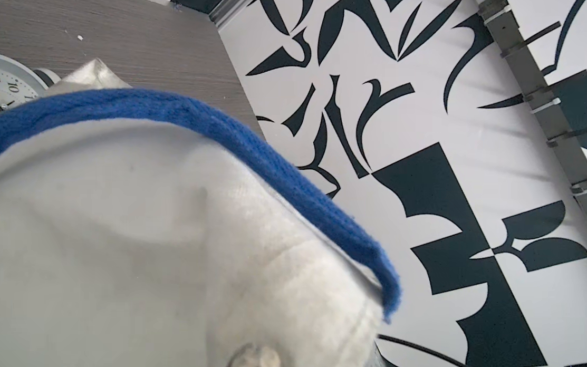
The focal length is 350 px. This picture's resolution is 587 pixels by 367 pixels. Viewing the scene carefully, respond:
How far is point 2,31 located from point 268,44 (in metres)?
0.568

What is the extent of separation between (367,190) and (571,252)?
0.334 m

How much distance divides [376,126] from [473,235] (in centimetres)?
26.2

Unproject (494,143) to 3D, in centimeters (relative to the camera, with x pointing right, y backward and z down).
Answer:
(33.7, -70.5, -6.3)

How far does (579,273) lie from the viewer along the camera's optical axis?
2.262 feet

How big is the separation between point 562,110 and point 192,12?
2.257 feet

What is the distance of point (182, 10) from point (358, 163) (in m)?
0.484

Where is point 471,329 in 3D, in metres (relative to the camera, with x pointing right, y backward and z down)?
(0.336, -0.766, 0.269)

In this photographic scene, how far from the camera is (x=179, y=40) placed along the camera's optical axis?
0.675 metres

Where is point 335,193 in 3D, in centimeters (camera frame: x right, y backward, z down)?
(8.5, -83.4, 2.2)

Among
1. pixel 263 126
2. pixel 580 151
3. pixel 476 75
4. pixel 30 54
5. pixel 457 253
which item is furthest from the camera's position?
pixel 263 126

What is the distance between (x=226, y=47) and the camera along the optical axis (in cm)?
88.2

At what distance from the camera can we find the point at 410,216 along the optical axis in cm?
77.8

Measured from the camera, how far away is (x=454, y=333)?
781mm

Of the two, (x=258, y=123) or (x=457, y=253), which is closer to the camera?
(x=457, y=253)

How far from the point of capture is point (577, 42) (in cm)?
63.8

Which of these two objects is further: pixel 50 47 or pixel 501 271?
pixel 501 271

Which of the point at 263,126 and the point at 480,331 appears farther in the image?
the point at 263,126

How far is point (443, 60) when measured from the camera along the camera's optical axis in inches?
28.11

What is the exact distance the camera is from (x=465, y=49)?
0.699 m

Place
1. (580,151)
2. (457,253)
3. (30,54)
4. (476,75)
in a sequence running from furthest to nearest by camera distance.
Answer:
(457,253) > (476,75) > (580,151) > (30,54)

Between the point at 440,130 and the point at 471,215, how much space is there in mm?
159

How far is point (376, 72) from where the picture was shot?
0.762 metres
